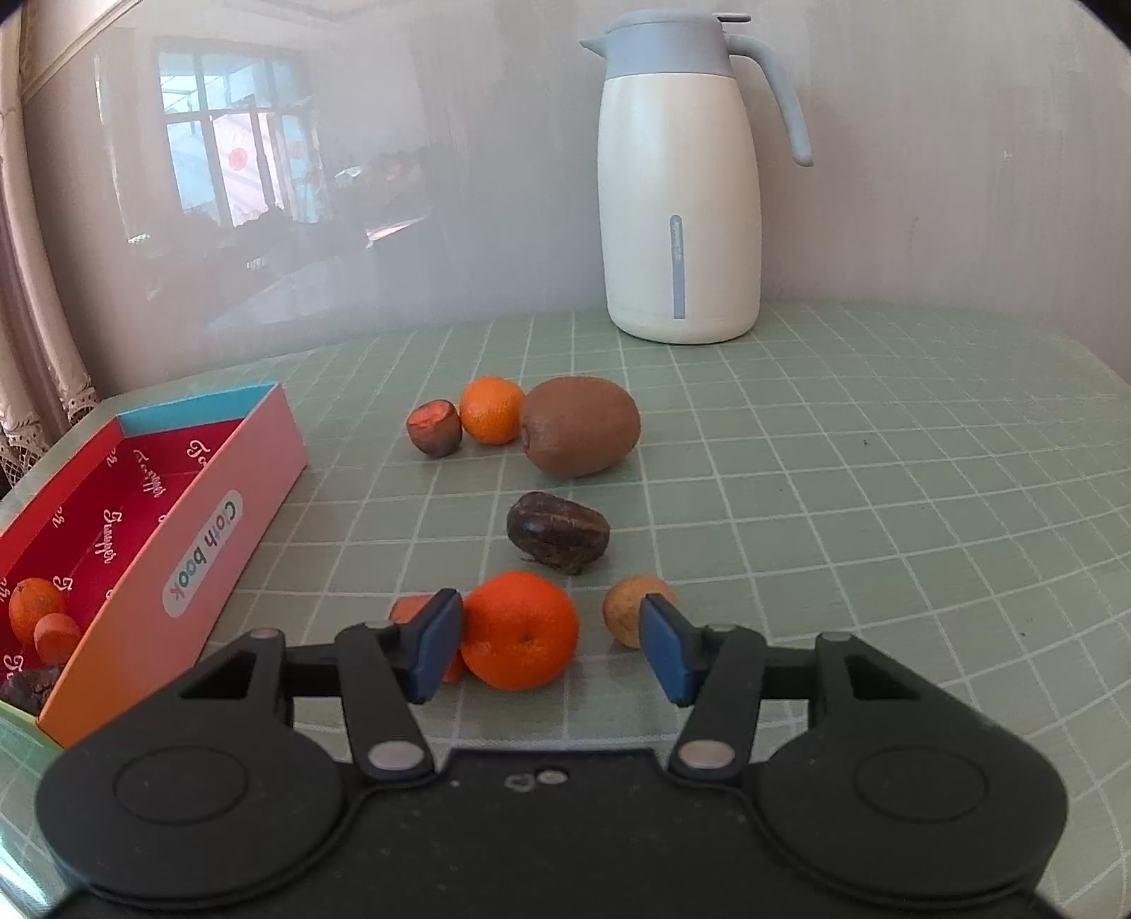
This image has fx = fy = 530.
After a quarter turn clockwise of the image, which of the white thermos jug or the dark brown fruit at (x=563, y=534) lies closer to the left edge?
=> the dark brown fruit
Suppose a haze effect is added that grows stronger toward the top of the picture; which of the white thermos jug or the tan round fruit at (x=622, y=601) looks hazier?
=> the white thermos jug
